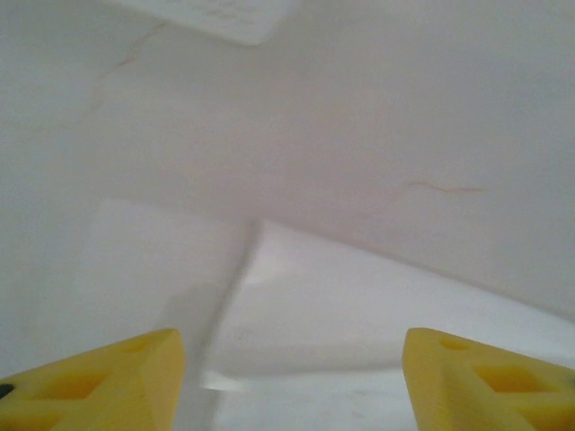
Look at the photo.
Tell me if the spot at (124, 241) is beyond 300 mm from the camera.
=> No.
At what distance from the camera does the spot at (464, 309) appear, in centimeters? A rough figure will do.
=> ~24 cm.
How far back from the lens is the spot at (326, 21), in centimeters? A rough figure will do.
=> ~28 cm.
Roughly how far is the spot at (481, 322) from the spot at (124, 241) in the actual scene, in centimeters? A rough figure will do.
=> ~24 cm.
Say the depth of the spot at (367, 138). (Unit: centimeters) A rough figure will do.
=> ~26 cm.
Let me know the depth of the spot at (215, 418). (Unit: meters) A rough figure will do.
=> ~0.19 m.
